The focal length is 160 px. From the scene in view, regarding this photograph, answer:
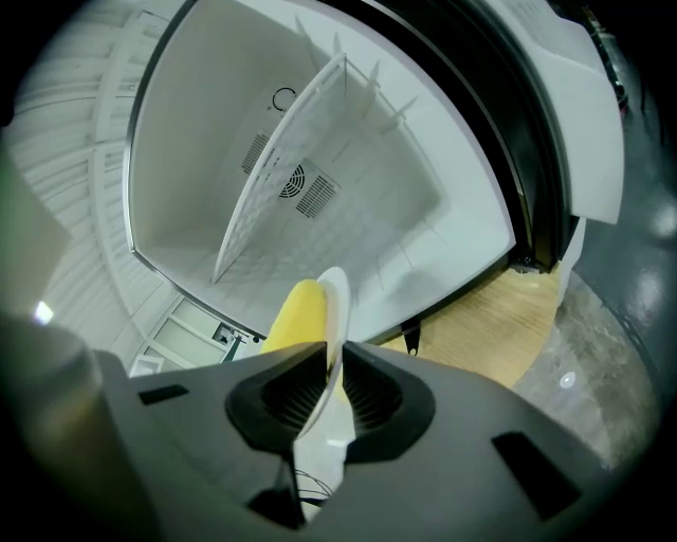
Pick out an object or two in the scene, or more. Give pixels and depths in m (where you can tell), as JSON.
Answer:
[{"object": "plate", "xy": [339, 303]}, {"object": "corn", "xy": [297, 315], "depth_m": 0.131}, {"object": "wire shelf", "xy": [279, 174]}]

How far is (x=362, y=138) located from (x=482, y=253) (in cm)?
26.8

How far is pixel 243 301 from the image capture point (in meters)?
0.268

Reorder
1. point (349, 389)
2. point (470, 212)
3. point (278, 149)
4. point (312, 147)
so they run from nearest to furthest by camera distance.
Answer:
point (349, 389), point (278, 149), point (470, 212), point (312, 147)

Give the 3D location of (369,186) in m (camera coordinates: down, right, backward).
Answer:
(-0.162, 0.063, -0.296)

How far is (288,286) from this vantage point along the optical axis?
365 millimetres

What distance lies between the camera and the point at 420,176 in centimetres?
24.1

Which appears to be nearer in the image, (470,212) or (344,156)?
(470,212)

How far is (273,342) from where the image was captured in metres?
0.122

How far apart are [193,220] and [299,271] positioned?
0.280m

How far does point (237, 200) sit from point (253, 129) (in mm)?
158

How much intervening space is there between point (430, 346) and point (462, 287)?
99 millimetres

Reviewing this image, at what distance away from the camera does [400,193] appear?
0.293m

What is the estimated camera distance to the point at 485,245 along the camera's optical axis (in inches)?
6.06

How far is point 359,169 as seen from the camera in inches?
10.95

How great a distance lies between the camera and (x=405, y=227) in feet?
1.022

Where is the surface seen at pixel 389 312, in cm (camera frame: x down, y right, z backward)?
(7.0, 8.0, -23.6)
